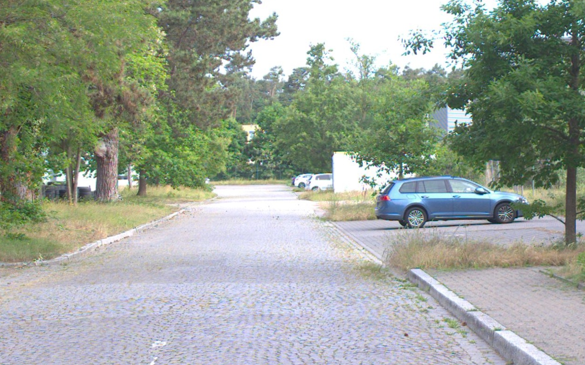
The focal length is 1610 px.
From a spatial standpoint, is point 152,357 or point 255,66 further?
point 255,66

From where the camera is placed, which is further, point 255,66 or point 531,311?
point 255,66

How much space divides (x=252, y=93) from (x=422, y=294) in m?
54.3

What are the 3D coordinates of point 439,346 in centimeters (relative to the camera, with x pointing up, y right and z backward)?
(-152, 137, -1500)

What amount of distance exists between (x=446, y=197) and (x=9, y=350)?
107ft

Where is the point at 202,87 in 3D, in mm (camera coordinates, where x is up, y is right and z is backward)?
(3685, -3511, -62781)

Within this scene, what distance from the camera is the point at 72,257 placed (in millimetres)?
30933

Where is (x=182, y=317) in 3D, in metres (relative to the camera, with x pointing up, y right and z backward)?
(-1.45, -1.19, -17.36)

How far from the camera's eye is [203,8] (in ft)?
200

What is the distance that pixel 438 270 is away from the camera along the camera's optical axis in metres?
23.7

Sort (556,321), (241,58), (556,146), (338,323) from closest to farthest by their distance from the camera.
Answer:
(556,321)
(338,323)
(556,146)
(241,58)

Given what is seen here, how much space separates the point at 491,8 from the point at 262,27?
42.3 m

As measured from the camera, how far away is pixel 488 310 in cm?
1721

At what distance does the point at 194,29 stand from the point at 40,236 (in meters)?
32.0

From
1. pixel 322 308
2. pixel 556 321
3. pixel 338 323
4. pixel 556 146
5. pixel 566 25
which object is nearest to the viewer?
pixel 556 321

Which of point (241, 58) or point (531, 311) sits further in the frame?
point (241, 58)

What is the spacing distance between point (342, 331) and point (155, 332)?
1.87 metres

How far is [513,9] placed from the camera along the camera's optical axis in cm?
2496

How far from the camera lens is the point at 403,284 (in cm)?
2317

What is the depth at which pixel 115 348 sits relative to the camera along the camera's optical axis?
14470 millimetres

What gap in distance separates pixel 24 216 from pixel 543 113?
45.1 ft

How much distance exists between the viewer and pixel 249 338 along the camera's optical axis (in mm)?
15193

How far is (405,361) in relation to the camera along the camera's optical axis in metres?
13.9
